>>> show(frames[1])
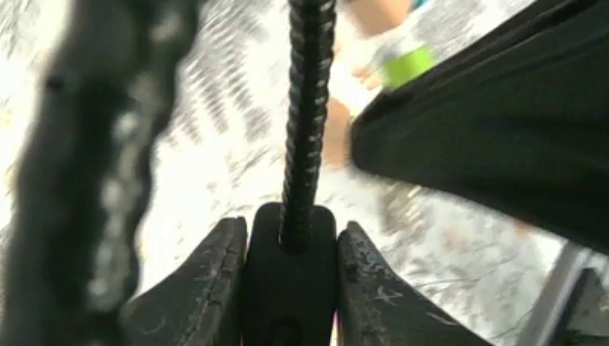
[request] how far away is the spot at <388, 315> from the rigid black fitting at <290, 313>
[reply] approx. 3.5 cm
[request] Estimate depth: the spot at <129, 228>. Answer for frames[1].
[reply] approx. 4.7 cm
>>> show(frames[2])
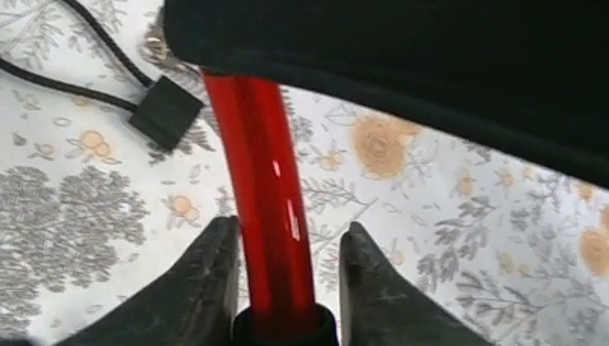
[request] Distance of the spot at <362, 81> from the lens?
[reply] approx. 9.5 cm
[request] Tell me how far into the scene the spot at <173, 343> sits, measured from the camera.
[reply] approx. 7.8 cm
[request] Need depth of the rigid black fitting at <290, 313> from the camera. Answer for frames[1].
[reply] approx. 12.2 cm
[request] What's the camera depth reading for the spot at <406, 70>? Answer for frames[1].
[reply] approx. 43.8 cm
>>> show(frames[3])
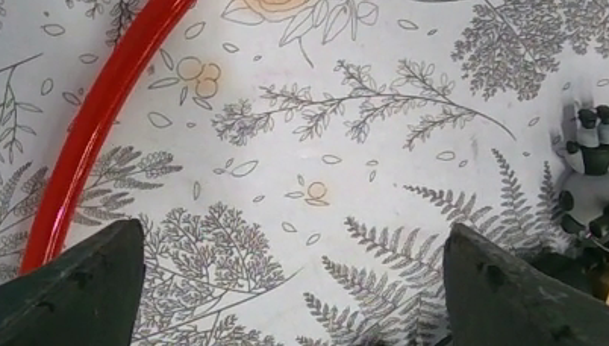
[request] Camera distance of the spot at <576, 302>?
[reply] approx. 9.7 cm
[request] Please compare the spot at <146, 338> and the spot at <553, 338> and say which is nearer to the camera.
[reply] the spot at <553, 338>
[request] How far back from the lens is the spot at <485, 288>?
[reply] approx. 11.3 cm
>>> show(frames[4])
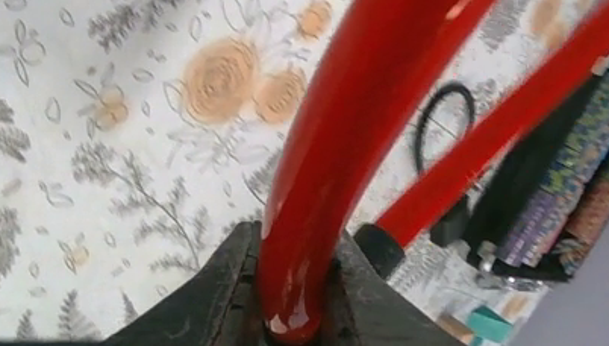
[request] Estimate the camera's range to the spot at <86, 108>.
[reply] approx. 23.7 cm
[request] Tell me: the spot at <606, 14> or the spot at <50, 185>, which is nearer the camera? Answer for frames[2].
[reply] the spot at <606, 14>
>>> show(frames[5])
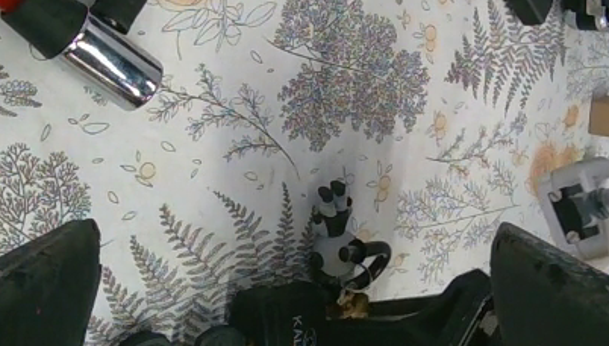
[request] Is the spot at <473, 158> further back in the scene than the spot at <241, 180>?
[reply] yes
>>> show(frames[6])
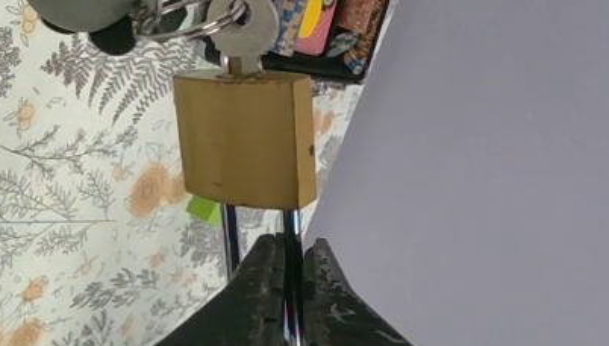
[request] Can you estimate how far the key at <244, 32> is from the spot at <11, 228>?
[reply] approx. 33.6 cm
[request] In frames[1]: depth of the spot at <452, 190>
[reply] approx. 17.7 cm
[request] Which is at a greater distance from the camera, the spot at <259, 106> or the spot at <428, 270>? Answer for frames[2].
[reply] the spot at <428, 270>
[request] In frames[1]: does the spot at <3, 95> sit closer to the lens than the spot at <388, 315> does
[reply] no
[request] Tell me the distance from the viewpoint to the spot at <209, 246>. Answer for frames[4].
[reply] approx. 32.8 cm
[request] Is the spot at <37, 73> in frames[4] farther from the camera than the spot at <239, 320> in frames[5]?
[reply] no
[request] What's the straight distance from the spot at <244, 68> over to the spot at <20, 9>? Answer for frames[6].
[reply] approx. 27.4 cm
